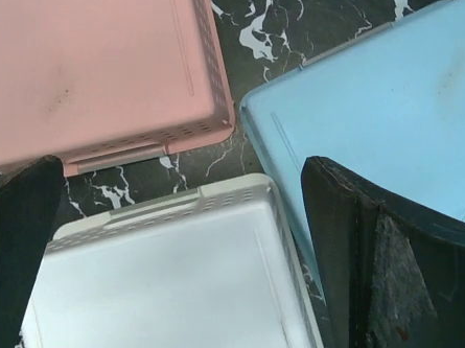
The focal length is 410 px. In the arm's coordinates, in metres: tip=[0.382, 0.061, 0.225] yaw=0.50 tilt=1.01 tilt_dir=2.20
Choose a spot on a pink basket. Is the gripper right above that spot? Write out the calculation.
Pink basket: at (85, 53)
Going straight down, the gripper lands at: (233, 165)
Offset right in the image ≈ -0.097 m
Offset up in the image ≈ 0.079 m
Image right, in the arm's axes = (cos(yaw), sin(yaw)) = (cos(0.50), sin(0.50)) = (0.878, 0.479)
Image up, in the arm's axes = (-sin(yaw), cos(yaw)) = (-0.479, 0.878)
Move = offset right · image right + offset up · image up = -0.097 · (0.878, 0.479) + 0.079 · (-0.479, 0.878) = (-0.123, 0.023) m
New position = tip + move = (0.382, 0.061) + (-0.123, 0.023) = (0.259, 0.084) m
Length of the move = √((-0.123)² + 0.023²) = 0.125 m
Lined up (within 0.02 m)? 0.125 ≥ 0.02, so no
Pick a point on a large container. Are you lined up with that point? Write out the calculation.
Large container: at (187, 278)
Going straight down, the gripper lands at: (233, 165)
Offset right in the image ≈ -0.023 m
Offset up in the image ≈ -0.074 m
Image right, in the arm's axes = (cos(yaw), sin(yaw)) = (cos(0.50), sin(0.50)) = (0.878, 0.479)
Image up, in the arm's axes = (-sin(yaw), cos(yaw)) = (-0.479, 0.878)
Move = offset right · image right + offset up · image up = -0.023 · (0.878, 0.479) + (-0.074) · (-0.479, 0.878) = (0.015, -0.076) m
New position = tip + move = (0.382, 0.061) + (0.015, -0.076) = (0.397, -0.015) m
Length of the move = √(0.015² + (-0.076)²) = 0.077 m
Lined up (within 0.02 m)? 0.077 ≥ 0.02, so no
